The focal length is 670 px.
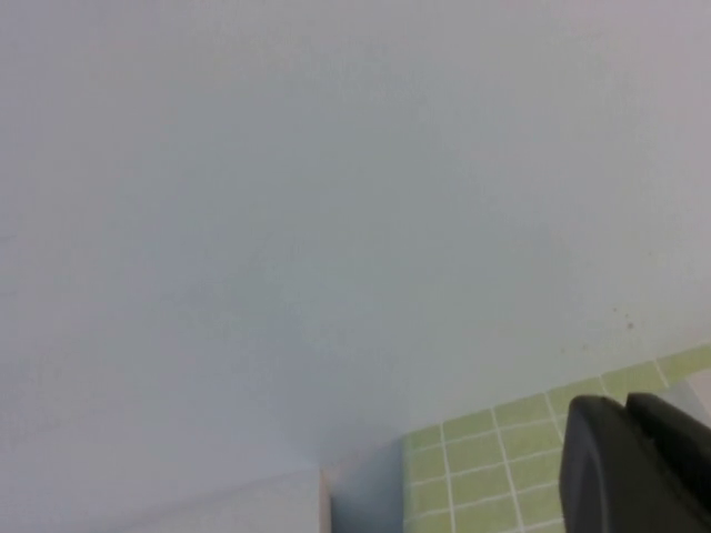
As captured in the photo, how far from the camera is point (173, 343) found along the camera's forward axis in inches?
22.75

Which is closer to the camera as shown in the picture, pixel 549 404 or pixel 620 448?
pixel 620 448

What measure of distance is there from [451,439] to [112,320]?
318 mm

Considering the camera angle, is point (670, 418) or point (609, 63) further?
point (609, 63)

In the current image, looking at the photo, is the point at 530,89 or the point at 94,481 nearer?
the point at 530,89

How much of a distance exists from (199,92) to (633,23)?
12.65 inches

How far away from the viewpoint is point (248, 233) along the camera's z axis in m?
0.539

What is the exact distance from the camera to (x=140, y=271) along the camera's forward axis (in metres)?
0.547

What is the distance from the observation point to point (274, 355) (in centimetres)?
58.9

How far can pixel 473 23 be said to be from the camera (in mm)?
487

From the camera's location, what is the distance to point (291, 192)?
0.526 metres

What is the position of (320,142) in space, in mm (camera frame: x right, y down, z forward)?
(-24, -101, 510)

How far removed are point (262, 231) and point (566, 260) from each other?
0.259 metres

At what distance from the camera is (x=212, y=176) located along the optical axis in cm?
51.5

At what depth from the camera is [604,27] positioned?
496 millimetres

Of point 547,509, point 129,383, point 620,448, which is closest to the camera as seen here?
point 620,448

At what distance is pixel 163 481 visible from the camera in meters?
0.640

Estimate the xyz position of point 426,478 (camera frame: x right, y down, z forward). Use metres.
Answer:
(0.063, 0.174, 0.577)

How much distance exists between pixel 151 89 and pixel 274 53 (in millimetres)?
92

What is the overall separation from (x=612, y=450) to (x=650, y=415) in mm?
14

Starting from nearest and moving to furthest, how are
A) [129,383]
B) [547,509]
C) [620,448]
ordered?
[620,448]
[547,509]
[129,383]

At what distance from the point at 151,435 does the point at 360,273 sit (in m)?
0.248

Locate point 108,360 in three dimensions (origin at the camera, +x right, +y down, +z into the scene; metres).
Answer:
(-0.210, 0.073, 0.581)
